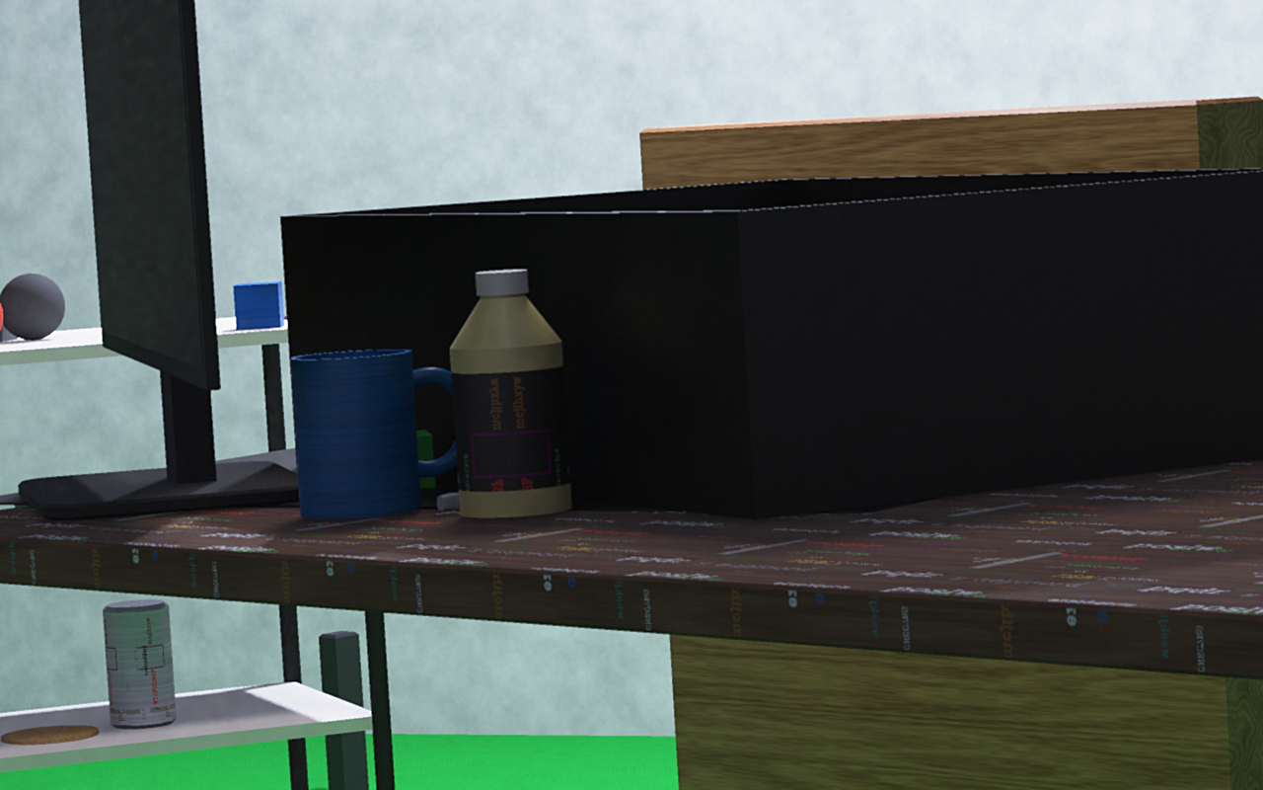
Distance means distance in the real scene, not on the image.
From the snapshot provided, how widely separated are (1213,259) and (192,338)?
1.962ft

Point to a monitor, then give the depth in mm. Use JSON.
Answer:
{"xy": [155, 264], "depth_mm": 2594}

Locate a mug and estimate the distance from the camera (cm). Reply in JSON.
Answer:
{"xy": [360, 433], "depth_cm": 246.1}

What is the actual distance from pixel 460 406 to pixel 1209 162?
157.2 centimetres

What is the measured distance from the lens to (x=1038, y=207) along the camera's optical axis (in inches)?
94.73

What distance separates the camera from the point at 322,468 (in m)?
2.468

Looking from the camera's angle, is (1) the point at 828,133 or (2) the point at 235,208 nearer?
(1) the point at 828,133

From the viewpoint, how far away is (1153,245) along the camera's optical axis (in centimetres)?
244.7

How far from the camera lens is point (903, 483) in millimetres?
2367

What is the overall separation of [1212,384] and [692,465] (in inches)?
12.77

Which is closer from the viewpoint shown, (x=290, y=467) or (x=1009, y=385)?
(x=1009, y=385)

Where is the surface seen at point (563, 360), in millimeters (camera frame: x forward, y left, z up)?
(2498, 40, 20)

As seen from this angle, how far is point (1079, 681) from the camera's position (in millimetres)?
4006

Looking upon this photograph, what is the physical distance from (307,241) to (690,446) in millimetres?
506

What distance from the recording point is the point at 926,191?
2857 millimetres

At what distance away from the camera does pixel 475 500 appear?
7.952 ft

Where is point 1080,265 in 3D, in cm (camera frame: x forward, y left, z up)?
(242.2, -25.9, 7.5)

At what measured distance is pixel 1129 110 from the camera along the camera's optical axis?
3897 millimetres

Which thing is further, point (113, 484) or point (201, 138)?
point (113, 484)
